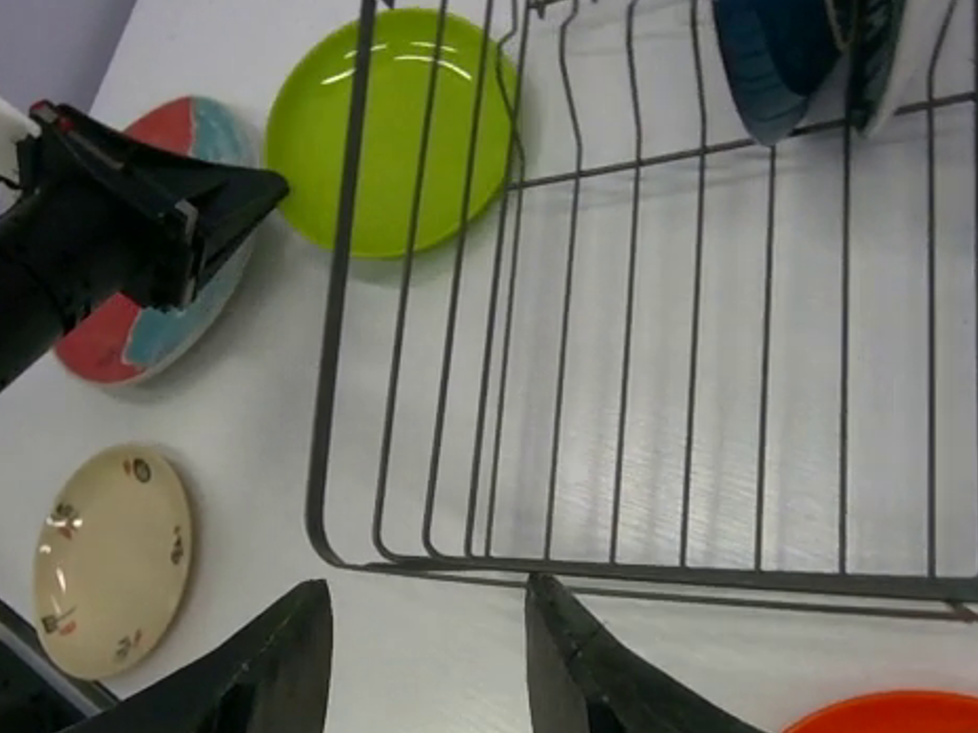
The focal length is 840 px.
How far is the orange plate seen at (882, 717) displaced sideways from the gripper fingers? right: 16.0 centimeters
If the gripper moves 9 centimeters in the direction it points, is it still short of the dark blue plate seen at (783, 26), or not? yes
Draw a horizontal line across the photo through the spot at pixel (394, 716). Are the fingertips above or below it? above
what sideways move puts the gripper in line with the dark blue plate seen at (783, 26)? right: 11.3 centimeters
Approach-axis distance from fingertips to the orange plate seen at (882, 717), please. 4.7 centimeters
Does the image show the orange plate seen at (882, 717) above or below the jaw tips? below
